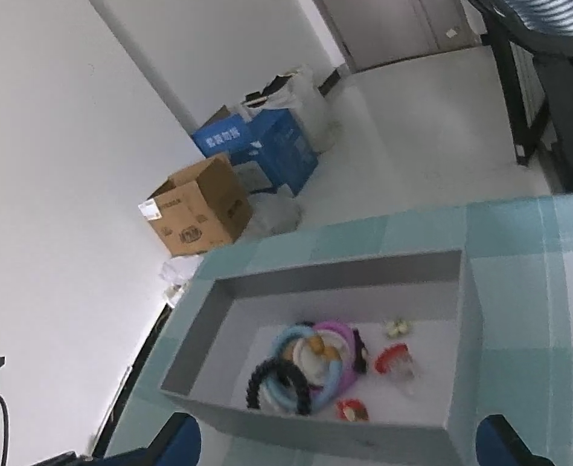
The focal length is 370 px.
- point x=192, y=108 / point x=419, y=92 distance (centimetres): 102.2
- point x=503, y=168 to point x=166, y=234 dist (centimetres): 100.3
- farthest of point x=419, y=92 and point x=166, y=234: point x=419, y=92
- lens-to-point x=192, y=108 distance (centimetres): 138.3
